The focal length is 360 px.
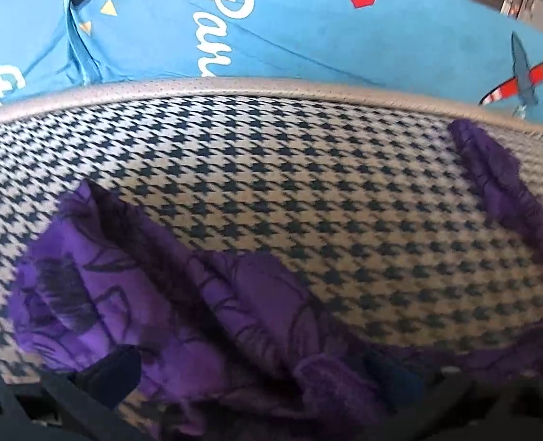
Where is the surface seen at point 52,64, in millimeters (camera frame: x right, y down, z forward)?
(-263, -203, 350)

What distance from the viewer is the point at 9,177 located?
28.5 cm

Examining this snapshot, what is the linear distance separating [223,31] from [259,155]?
17.9 centimetres

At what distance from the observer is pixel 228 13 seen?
0.37m

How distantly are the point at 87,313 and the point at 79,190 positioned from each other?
88mm

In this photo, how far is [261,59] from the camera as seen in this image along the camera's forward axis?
405mm

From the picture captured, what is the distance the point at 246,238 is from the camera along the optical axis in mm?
268

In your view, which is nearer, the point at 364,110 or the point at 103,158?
the point at 103,158

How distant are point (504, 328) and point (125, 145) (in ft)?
1.24

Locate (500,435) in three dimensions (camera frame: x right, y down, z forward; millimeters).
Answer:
(50, 44, 54)

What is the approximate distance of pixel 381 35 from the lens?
15.84 inches

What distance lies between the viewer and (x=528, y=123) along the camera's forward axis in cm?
48.0

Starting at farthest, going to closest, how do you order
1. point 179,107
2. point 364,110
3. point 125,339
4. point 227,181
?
1. point 364,110
2. point 179,107
3. point 227,181
4. point 125,339

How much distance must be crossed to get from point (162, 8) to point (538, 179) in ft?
1.68

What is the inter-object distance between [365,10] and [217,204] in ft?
1.04

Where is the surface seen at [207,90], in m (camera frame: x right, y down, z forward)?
(-0.071, -0.152, 0.387)

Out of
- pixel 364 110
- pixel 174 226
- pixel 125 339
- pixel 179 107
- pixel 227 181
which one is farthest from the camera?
pixel 364 110

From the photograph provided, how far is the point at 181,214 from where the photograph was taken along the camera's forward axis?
0.28 meters

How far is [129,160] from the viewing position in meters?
0.31

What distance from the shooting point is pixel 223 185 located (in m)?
0.30

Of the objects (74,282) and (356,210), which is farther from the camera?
(356,210)

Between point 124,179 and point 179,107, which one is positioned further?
point 179,107

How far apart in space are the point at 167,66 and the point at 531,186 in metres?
0.47
